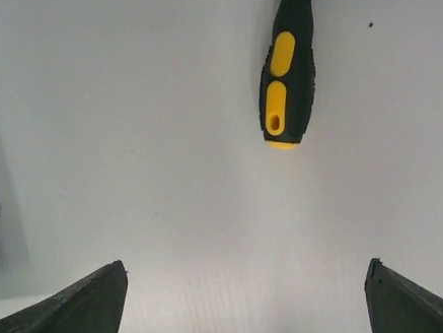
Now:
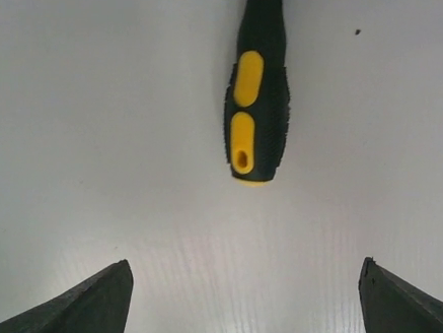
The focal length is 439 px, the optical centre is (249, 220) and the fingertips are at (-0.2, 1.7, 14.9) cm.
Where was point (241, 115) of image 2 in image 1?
[275, 84]
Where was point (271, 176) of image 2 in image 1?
[298, 139]
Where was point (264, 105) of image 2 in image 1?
[294, 77]
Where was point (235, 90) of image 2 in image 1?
[271, 64]
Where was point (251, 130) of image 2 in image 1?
[284, 96]
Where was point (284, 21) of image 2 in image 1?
[312, 12]
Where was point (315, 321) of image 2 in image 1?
[331, 302]
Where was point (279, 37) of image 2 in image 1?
[308, 21]
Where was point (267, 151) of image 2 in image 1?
[296, 117]
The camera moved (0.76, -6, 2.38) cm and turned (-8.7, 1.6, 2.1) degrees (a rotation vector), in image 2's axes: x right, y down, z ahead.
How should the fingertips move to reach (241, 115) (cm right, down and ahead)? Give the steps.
In image 1: (275, 84)
Lens distortion: small
With the camera's turn undone = (275, 84) rotated by (8.7, -1.6, -2.1) degrees = (257, 6)
Parallax in y = 6 - 115 = -109 px
Pixels from centre = 6 - 220 = -214 px
Depth = (focal length * move down - pixels from centre * move ahead) / parallax = (439 * (-6) - (-214) * 2.38) / (-109) = (-2634 - (-509.32)) / (-109) = -2124.68 / (-109) = 19.5 cm
Right of the camera = (x - centre x) * depth / focal length = (241 - 249) * 19.5 / 439 = -0.4 cm
Down from the camera = (y - centre y) * depth / focal length = (115 - 220) * 19.5 / 439 = -4.7 cm
From the fingertips = (right, down, depth) - fingertips = (-0.4, -4.7, 19.5) - (-0.2, 1.7, 14.9) = (-0.2, -6.4, 4.6) cm
Would the fingertips close on that exact spot? no
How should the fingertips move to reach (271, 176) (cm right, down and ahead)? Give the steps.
In image 1: (298, 139)
Lens distortion: small
With the camera's turn undone = (298, 139) rotated by (8.7, -1.6, -2.1) degrees = (283, 66)
Parallax in y = 66 - 176 = -110 px
Pixels from centre = 66 - 220 = -154 px
Depth = (focal length * move down - pixels from centre * move ahead) / parallax = (439 * (-6) - (-154) * 2.38) / (-110) = (-2634 - (-366.52)) / (-110) = -2267.48 / (-110) = 20.6 cm
Right of the camera = (x - centre x) * depth / focal length = (271 - 249) * 20.6 / 439 = 1.0 cm
Down from the camera = (y - centre y) * depth / focal length = (176 - 220) * 20.6 / 439 = -2.1 cm
From the fingertips = (right, down, depth) - fingertips = (1.0, -2.1, 20.6) - (-0.2, 1.7, 14.9) = (1.2, -3.8, 5.7) cm
Would the fingertips close on that exact spot? no
